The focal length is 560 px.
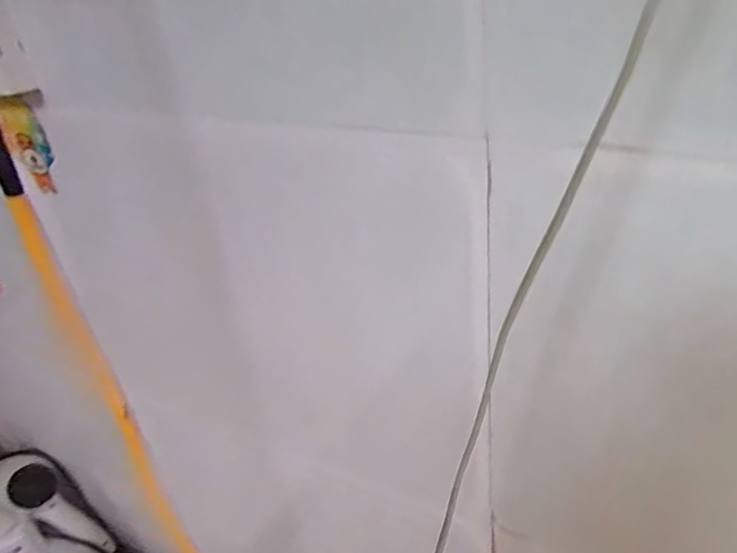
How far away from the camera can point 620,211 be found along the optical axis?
9.92 inches

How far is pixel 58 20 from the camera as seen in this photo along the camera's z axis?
0.39 m

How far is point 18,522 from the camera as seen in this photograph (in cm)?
65.3

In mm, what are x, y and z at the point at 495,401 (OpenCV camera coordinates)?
(82, 78, 342)

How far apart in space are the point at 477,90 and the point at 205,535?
0.65m

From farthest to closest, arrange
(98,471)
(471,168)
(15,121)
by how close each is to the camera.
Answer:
(98,471)
(15,121)
(471,168)

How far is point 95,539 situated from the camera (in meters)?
0.82

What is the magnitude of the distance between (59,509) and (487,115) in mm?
788

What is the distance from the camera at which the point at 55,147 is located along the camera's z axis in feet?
1.49

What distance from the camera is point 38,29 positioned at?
39.7cm

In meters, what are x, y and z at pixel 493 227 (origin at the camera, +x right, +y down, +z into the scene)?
(0.067, -0.025, 0.290)

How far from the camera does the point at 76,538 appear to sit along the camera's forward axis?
31.77 inches

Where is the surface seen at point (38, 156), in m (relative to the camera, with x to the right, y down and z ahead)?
(-0.239, -0.087, 0.466)

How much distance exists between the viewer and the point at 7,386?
2.342 ft

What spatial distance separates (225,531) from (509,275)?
57.6cm

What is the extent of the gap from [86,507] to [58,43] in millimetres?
628

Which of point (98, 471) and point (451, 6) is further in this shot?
point (98, 471)

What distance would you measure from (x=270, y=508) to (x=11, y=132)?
471 mm

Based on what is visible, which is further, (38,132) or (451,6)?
(38,132)

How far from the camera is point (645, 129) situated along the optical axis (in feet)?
0.75

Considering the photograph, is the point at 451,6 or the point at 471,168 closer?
the point at 451,6

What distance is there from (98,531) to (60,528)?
0.05 metres

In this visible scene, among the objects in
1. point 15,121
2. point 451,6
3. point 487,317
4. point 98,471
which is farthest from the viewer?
point 98,471
